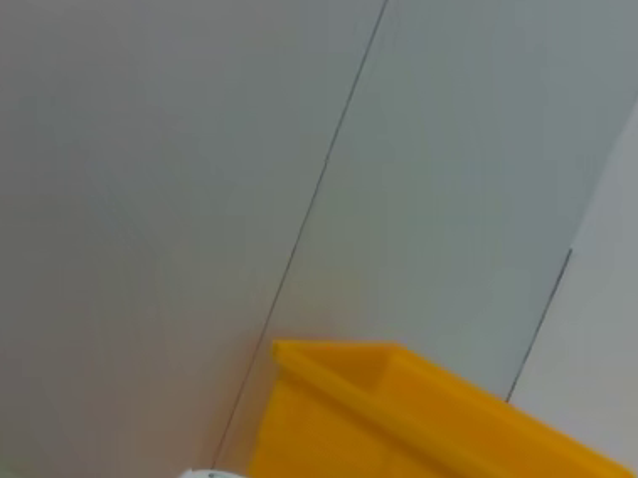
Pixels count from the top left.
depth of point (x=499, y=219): 83cm
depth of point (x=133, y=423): 58cm
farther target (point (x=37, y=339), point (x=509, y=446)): point (x=509, y=446)
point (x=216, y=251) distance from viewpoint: 58cm
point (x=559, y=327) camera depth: 96cm
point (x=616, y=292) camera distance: 94cm
